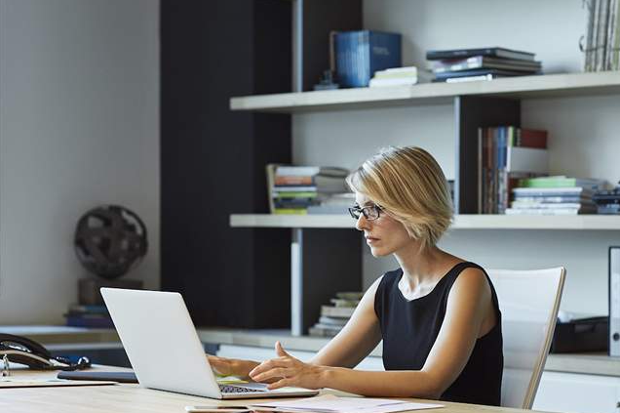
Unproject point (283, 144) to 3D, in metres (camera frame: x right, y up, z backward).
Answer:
(-0.11, 0.25, -4.91)

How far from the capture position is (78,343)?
4.52 m

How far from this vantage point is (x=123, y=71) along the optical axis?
5.14 meters

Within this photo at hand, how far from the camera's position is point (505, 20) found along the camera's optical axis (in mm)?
4329

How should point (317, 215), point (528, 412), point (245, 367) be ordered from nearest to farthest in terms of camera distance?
point (528, 412) → point (245, 367) → point (317, 215)

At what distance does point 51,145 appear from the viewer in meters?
4.93

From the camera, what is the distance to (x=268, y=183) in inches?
188

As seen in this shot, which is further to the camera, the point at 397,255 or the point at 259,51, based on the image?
the point at 259,51

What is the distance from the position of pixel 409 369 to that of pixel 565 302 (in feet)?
4.54

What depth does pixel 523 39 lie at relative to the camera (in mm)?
4274

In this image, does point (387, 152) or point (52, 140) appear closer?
point (387, 152)

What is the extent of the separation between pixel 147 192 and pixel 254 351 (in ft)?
3.30

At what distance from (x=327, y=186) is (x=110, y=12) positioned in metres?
1.26

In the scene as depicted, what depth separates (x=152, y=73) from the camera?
17.1 ft

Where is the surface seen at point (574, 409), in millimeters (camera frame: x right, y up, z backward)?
(778, -596, -3664)

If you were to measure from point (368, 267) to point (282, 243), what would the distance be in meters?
0.37

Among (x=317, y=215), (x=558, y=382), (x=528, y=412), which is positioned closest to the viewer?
(x=528, y=412)

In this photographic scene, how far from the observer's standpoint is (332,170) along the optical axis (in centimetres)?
460

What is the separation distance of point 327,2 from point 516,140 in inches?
39.9

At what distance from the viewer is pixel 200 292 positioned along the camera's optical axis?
4955mm

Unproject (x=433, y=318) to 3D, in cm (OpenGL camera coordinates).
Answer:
(28, -26, -287)

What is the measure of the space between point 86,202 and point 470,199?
1704mm

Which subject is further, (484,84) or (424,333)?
(484,84)
